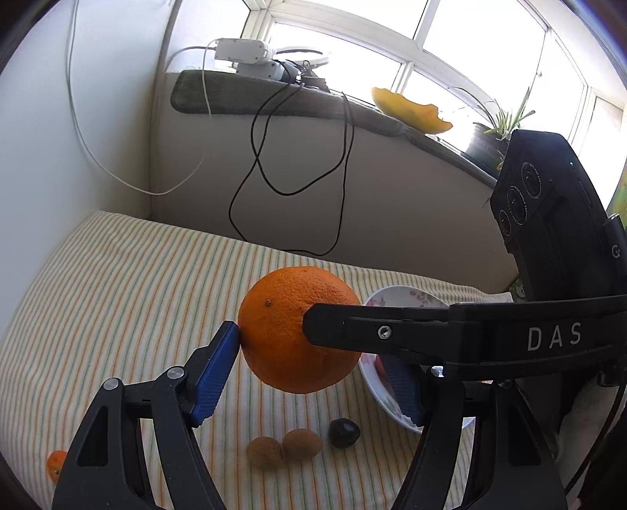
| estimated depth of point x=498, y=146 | 36.9 centimeters |
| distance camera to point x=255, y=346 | 10.5 centimeters |
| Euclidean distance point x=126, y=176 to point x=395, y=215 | 53.8 centimeters |
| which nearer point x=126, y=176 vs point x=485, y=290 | Point x=126, y=176 |
